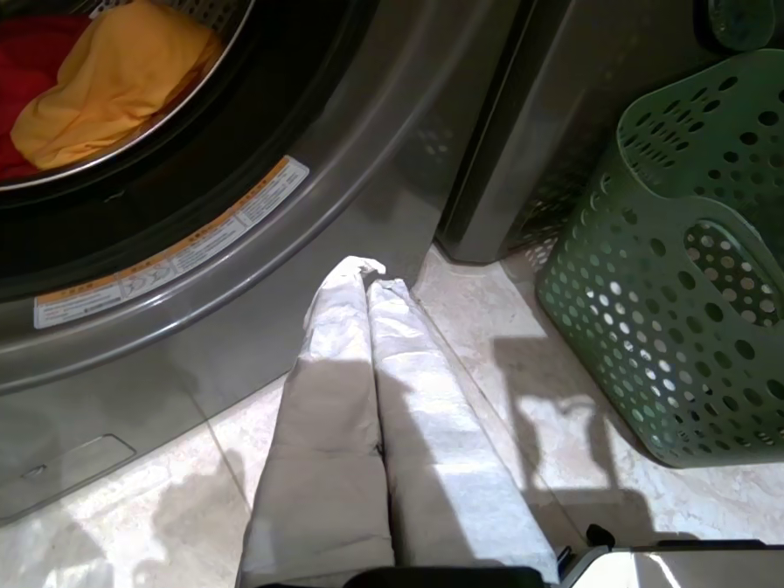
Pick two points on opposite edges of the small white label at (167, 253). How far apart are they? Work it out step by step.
Physical size ≈ 23.7 cm
Endpoints: (36, 328), (307, 174)
Size in pixels = √((307 − 36)² + (328 − 174)²) = 312 px
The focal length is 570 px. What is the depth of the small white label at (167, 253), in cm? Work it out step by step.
Distance = focal length × physical size / size in pixels = 570 × 23.7 / 312 = 43.3 cm
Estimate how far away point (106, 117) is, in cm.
45.1
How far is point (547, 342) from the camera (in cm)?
77.9
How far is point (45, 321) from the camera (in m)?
0.416
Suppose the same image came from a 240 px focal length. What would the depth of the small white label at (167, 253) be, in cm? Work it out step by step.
Distance = focal length × physical size / size in pixels = 240 × 23.7 / 312 = 18.2 cm
